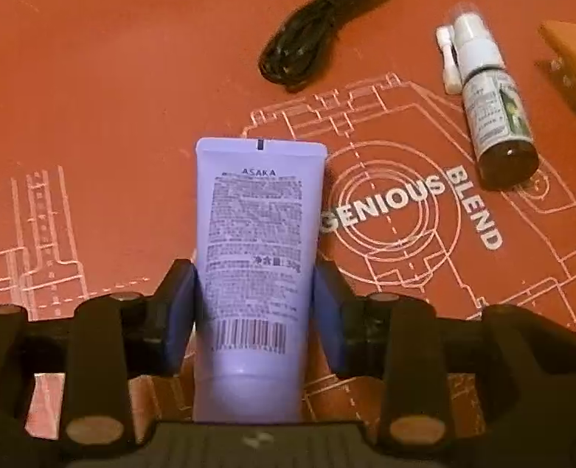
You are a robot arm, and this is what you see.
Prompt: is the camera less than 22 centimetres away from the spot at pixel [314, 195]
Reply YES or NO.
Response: YES.

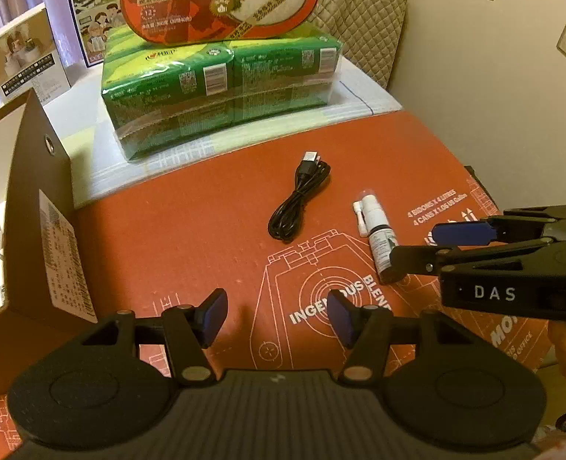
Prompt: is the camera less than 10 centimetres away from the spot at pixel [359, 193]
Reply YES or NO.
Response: NO.

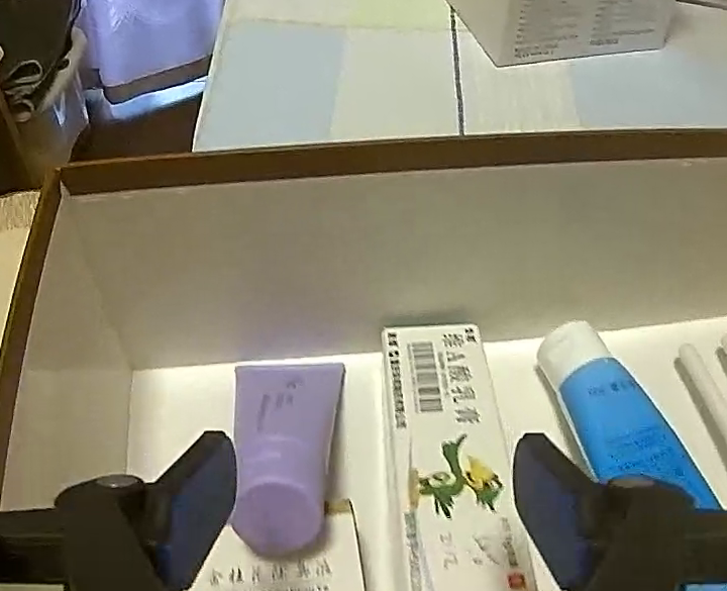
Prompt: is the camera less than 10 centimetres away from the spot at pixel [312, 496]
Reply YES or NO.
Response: NO.

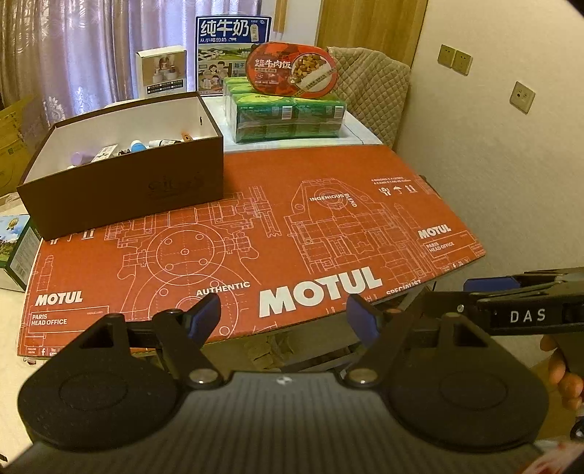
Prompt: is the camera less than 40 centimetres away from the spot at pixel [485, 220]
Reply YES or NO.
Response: NO.

